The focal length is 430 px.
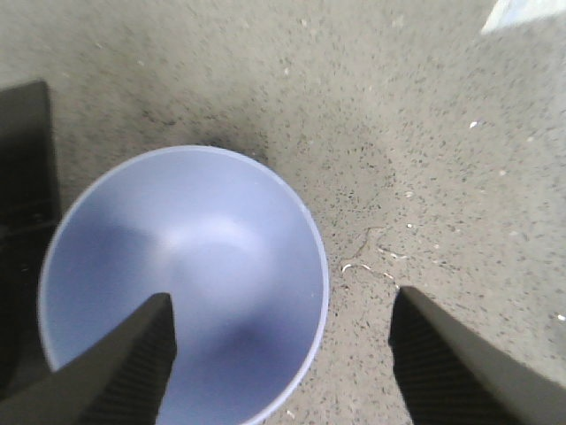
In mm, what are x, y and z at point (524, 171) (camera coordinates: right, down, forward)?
(160, -21, 292)

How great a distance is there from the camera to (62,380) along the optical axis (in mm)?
74

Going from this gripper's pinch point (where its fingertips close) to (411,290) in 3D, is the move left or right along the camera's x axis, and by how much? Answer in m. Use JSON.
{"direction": "right", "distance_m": 0.031}

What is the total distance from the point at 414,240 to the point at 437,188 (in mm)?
40

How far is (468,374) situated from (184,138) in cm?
28.2

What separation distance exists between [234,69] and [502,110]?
0.197 m

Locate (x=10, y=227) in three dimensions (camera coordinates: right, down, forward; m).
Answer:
(-0.198, 0.018, 0.312)

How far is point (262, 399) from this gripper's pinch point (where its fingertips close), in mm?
120

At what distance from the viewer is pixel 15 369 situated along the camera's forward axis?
0.944 ft

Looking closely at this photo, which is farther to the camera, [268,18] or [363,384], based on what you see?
[268,18]

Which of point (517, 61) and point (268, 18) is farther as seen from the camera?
point (268, 18)

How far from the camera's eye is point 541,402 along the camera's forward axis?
0.065 metres

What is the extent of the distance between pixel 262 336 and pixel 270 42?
218 millimetres

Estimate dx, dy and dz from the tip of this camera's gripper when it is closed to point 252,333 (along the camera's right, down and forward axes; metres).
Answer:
(-0.022, 0.050, 0.157)

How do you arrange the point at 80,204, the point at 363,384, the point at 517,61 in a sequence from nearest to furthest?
the point at 80,204
the point at 363,384
the point at 517,61

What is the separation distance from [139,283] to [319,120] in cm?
16.7

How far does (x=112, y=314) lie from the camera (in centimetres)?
25.5

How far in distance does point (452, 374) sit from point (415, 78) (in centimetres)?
27.4

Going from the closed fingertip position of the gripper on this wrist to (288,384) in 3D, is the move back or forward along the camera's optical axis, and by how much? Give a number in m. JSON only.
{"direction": "forward", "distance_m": 0.093}

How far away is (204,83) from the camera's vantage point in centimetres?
33.4

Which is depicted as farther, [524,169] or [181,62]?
[181,62]

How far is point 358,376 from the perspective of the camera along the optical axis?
0.269 meters

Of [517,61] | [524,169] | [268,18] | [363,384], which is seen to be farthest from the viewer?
[268,18]

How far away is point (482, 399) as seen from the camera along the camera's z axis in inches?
2.72

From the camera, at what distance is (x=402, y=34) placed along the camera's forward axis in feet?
1.074

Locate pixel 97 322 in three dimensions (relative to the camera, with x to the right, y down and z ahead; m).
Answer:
(-0.106, 0.067, 0.246)

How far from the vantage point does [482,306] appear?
273 millimetres
